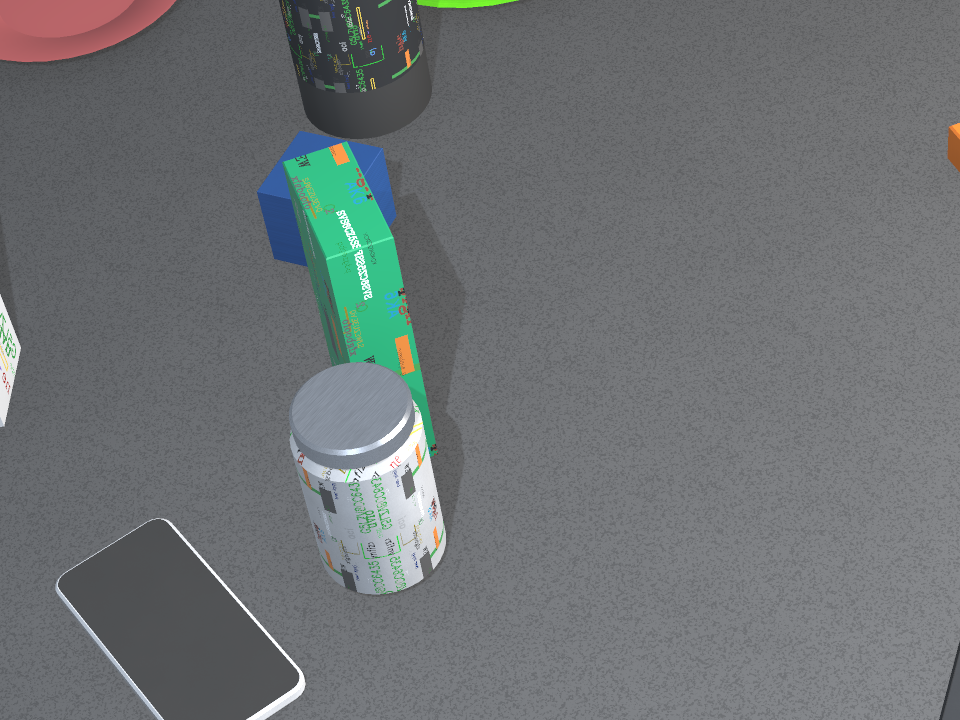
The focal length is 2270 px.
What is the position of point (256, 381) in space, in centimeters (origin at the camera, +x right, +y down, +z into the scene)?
(-13.5, 1.3, 136.8)

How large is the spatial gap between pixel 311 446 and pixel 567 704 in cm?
18.9

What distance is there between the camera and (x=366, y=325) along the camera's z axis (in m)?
1.22

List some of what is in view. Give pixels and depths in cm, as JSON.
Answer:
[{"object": "phone", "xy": [178, 630], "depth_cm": 123.6}, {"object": "jar", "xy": [367, 477], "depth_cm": 117.0}]

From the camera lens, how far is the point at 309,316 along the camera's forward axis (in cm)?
140.1

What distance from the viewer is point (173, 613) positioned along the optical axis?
124.4cm

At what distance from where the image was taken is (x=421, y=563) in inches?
48.57

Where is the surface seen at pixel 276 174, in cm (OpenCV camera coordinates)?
(-12.6, -11.5, 140.5)

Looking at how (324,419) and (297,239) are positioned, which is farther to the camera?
(297,239)

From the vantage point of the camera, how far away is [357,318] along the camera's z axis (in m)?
1.22

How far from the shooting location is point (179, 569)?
126.5 centimetres

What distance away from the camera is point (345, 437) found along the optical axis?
1164 millimetres

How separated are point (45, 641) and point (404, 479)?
0.23 meters

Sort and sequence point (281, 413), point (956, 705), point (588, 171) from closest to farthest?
point (956, 705), point (281, 413), point (588, 171)

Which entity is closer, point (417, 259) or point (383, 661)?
point (383, 661)

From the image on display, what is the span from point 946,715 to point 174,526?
0.44 metres

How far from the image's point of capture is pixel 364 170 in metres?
1.40

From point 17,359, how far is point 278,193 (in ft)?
0.63
